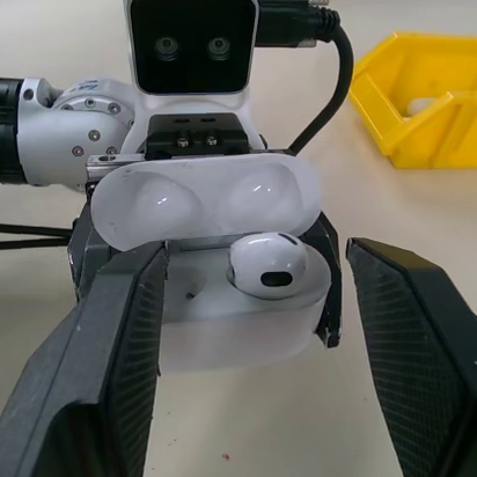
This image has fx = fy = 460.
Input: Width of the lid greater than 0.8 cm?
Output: Yes
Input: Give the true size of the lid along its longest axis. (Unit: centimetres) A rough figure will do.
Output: 5 cm
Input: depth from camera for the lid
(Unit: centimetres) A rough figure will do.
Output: 11 cm
